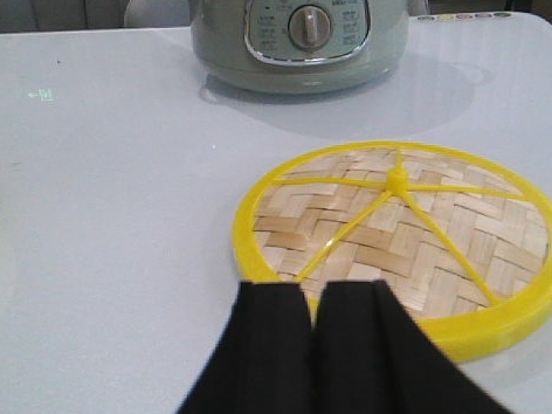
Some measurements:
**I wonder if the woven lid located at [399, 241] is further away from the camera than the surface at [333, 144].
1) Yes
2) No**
2)

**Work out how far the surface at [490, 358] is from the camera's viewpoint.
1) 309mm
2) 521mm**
1)

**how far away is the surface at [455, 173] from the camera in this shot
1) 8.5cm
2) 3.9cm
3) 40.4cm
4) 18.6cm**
3)

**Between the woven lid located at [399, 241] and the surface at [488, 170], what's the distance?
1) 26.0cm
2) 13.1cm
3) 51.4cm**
2)

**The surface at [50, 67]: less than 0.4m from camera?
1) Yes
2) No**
2)

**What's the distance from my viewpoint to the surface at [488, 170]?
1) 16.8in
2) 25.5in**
1)

